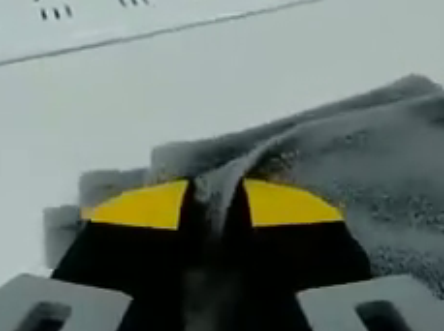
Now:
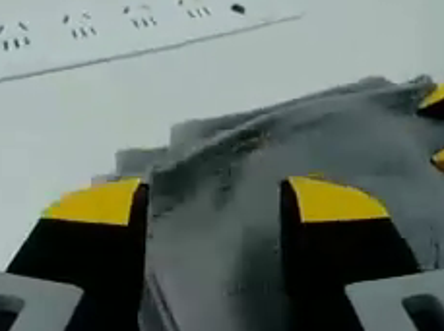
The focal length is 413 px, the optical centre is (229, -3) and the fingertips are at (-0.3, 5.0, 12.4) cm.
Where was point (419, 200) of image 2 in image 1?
out of view
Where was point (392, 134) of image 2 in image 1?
[439, 156]
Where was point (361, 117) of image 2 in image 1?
[402, 133]
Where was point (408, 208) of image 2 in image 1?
out of view
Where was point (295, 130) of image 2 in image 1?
[325, 152]
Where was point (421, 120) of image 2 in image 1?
out of view
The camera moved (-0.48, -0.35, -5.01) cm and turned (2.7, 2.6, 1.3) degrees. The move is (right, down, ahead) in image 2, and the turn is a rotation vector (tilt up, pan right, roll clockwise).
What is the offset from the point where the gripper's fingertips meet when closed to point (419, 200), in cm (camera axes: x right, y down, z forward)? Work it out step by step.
Match in image 1: out of view, so can't triangulate
Depth by eye ≈ 15.8 cm
Right of the camera ≈ 8.8 cm
Down from the camera ≈ 9.3 cm
From the fingertips = (right, down, depth) - fingertips = (8.8, 9.3, 15.8) - (-0.3, 5.0, 12.4) = (9.1, 4.3, 3.4) cm
Between the fingers? no
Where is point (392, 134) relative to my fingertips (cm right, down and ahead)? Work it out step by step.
Match in image 1: (439, 156)
Lens distortion: too large to triangulate
Depth by eye ≈ 19.6 cm
Right of the camera ≈ 8.6 cm
Down from the camera ≈ 7.2 cm
From the fingertips = (right, down, depth) - fingertips = (8.6, 7.2, 19.6) - (-0.3, 5.0, 12.4) = (8.9, 2.2, 7.2) cm
Between the fingers? no
